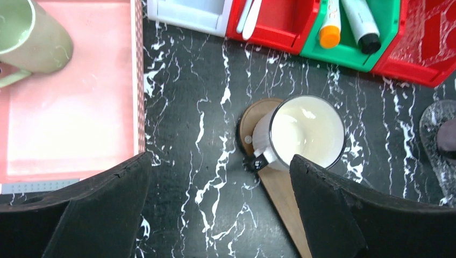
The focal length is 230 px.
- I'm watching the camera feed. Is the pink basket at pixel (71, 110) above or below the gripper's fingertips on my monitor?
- above
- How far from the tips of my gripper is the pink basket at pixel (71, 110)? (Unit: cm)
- approx. 30.1 cm
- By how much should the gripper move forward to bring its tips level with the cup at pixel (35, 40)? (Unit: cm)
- approx. 17.8 cm
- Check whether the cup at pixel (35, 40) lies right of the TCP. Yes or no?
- no
